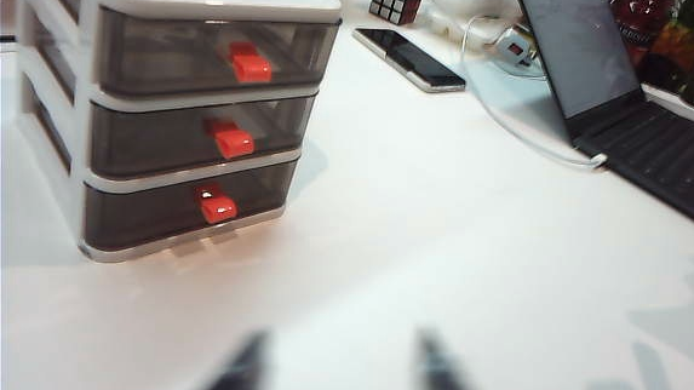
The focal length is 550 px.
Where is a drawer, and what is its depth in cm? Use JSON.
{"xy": [149, 56], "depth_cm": 25.9}
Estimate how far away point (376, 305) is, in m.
0.34
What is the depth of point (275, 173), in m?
0.36
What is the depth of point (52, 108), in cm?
31.2
